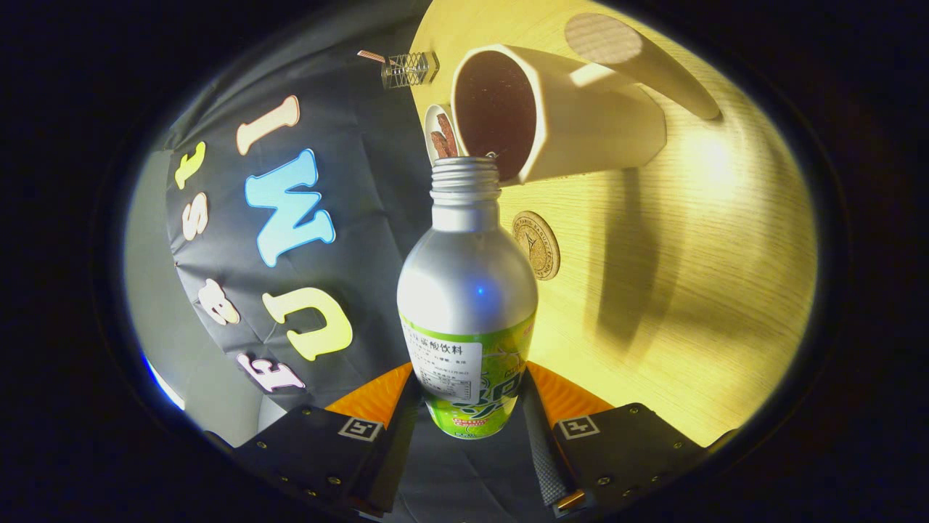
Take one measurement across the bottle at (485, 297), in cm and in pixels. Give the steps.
Actual size ≈ 5.8 cm
Opposite edges: (397, 297), (537, 297)
Size in pixels = 537 - 397 = 140 px
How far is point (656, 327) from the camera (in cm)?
17.3
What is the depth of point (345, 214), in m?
0.62
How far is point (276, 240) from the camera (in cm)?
56.2
